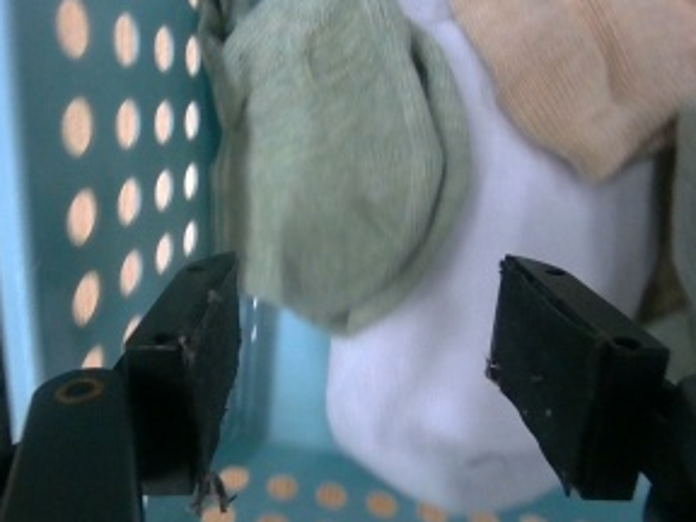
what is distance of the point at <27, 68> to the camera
0.071 metres
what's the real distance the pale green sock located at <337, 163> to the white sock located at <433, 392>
0.065 metres
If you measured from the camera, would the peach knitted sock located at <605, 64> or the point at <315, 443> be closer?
the peach knitted sock located at <605, 64>
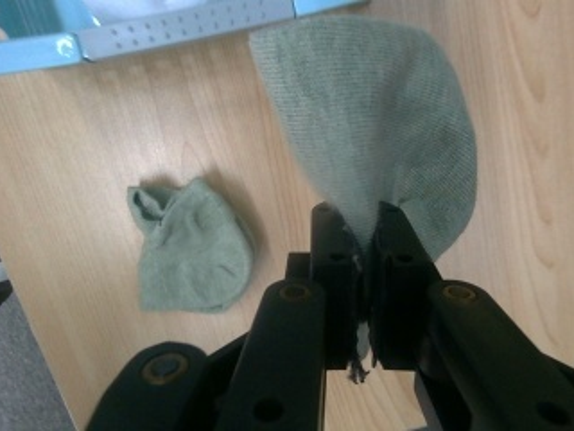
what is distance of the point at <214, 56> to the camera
0.224 metres
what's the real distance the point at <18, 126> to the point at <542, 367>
0.267 metres
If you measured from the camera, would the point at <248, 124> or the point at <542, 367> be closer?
the point at <542, 367>
